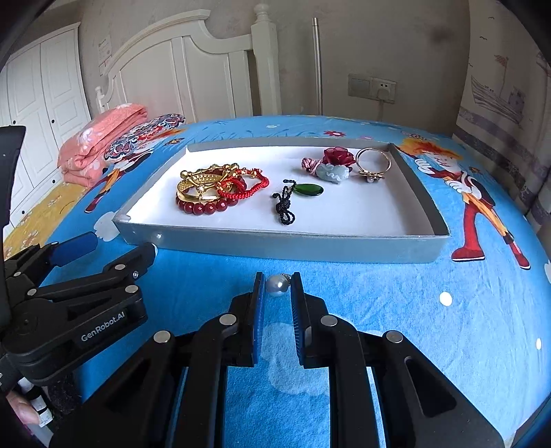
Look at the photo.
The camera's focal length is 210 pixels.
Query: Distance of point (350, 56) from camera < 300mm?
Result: No
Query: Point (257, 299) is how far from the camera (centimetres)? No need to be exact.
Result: Around 9cm
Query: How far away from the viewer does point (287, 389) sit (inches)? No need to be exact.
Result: Around 4in
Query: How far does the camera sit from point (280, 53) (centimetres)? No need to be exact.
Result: Around 62cm
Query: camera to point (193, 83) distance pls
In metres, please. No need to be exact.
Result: Around 0.78m
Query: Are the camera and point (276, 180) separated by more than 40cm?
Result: No
